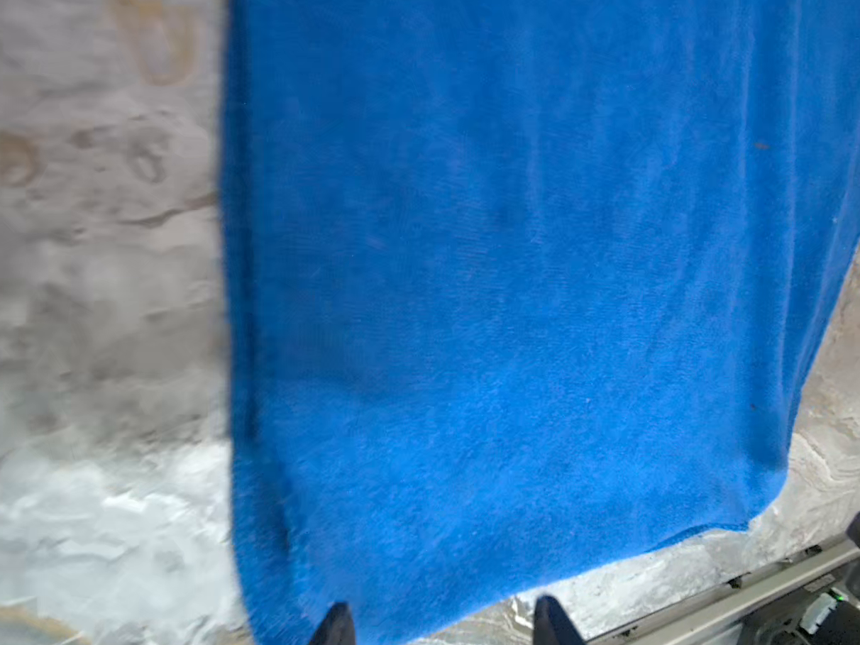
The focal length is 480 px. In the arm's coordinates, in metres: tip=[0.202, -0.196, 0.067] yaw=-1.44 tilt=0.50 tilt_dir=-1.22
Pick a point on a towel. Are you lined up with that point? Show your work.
Towel: pixel (563, 125)
Spot straight below the gripper: (350, 478)
Error right in the image ~ 0.065 m
Error up in the image ~ 0.089 m
Image right, in the arm's axes = (cos(yaw), sin(yaw)) = (cos(-1.44), sin(-1.44)) = (0.130, -0.991)
Image up, in the arm's axes = (-sin(yaw), cos(yaw)) = (0.991, 0.130)
Move = error right * image right + error up * image up = 0.065 * (0.130, -0.991) + 0.089 * (0.991, 0.130) = (0.097, -0.053) m
New position = tip + move = (0.202, -0.196) + (0.097, -0.053) = (0.299, -0.249) m
Length of the move = sqrt(0.097**2 + (-0.053)**2) = 0.111 m
Lined up (within 0.02 m)? 0.111 >= 0.02, so no
